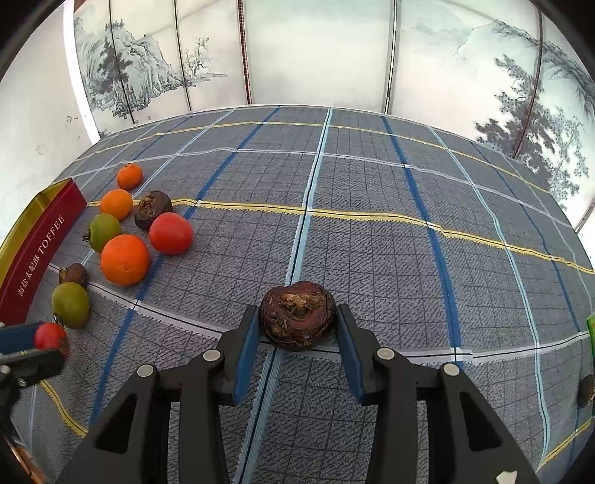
Query: If you walked around to the far side and faced the camera, would the dark brown rough fruit @ 298,313 be on your left or right relative to the red tomato @ 170,232?
1) left
2) right
Result: 1) left
Query: Interpolating halfway from the dark brown rough fruit @ 298,313 toward the red tomato @ 170,232, is the new point to the right or left of where you started?
1) right
2) left
Result: 2) left
